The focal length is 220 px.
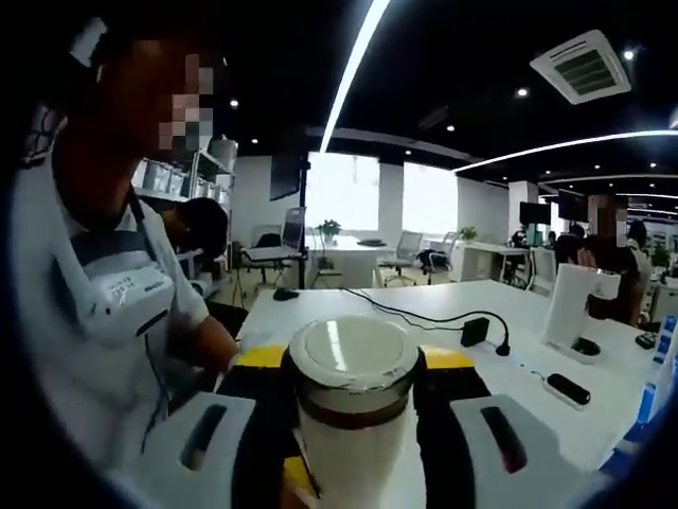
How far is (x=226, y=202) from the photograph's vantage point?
3147 mm

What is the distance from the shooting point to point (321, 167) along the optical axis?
16.011 ft

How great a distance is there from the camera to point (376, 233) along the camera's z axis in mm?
5244

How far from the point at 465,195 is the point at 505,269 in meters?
2.841

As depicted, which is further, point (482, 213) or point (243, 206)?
point (482, 213)

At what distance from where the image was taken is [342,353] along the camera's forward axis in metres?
0.091

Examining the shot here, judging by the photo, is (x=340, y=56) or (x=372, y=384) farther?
(x=340, y=56)

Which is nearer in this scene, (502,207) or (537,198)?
(537,198)

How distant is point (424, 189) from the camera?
551.8 cm

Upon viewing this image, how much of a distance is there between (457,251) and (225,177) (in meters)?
4.403

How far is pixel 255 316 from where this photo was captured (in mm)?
604

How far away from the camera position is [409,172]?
544.7cm

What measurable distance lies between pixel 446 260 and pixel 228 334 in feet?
10.198

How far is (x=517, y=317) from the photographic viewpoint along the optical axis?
0.575 m

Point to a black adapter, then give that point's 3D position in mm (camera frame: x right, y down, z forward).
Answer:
(475, 331), at (305, 206, 458)

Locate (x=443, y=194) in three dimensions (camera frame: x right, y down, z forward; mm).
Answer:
(2523, -1428, 5595)

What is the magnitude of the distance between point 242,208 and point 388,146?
3.663m

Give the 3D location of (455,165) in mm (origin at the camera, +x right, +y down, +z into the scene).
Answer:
(2888, -2244, 5414)
